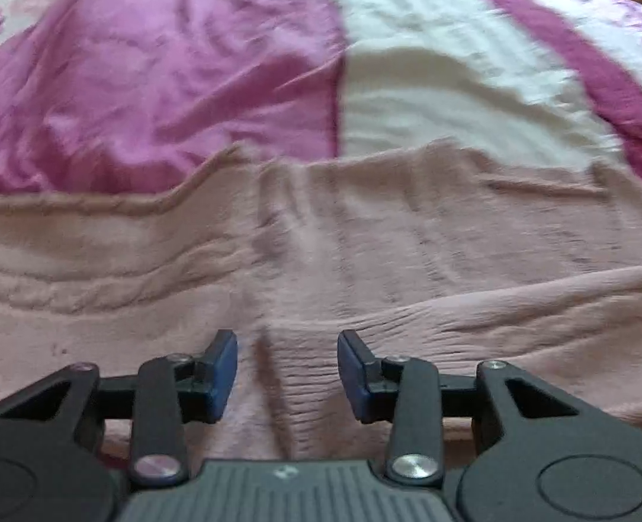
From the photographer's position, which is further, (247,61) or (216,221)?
(247,61)

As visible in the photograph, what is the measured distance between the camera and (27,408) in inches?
2.84

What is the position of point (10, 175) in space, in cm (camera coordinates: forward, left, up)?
(22.7, 19.7, 5.2)

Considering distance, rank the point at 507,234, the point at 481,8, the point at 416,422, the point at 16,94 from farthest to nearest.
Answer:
the point at 481,8 → the point at 16,94 → the point at 507,234 → the point at 416,422

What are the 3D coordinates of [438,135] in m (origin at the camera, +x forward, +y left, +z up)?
(0.326, -0.093, 0.096)

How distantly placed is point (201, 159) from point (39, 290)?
0.428 feet

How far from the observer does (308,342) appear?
169 mm

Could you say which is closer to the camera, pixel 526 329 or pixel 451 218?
pixel 526 329

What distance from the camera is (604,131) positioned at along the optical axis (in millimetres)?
378

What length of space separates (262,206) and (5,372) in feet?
0.522

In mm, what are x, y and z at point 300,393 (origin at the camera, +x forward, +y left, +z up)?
(158, 7, -49)

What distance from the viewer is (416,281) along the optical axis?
0.732 ft

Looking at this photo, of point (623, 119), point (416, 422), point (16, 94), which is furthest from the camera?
point (623, 119)

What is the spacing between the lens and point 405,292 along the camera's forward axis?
21.6cm

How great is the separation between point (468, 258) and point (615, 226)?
14.9cm

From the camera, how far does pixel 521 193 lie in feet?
0.961

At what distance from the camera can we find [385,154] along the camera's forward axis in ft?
0.953

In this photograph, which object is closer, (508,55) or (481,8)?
(508,55)

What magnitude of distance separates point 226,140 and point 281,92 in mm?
78

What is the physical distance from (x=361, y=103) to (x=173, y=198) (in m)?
0.188

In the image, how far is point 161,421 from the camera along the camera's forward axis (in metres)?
0.072

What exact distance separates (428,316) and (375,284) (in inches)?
1.41

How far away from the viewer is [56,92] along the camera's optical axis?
0.287 meters
